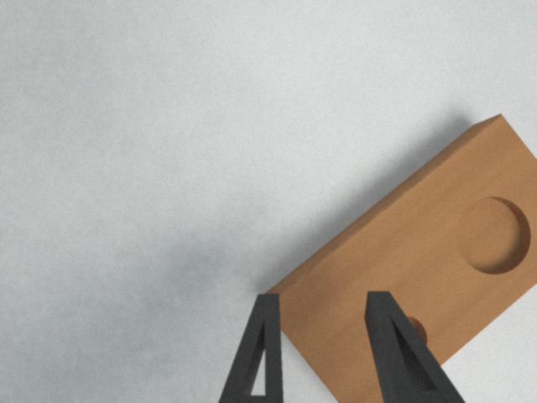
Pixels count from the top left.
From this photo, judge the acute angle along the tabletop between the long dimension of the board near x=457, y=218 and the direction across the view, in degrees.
~38°
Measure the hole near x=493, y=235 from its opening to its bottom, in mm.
~5 mm
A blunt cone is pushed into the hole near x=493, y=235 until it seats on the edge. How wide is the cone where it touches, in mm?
~20 mm
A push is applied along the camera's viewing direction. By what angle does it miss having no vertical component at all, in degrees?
~85°
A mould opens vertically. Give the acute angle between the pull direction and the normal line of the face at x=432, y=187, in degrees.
~0°
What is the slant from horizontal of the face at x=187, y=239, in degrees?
~0°
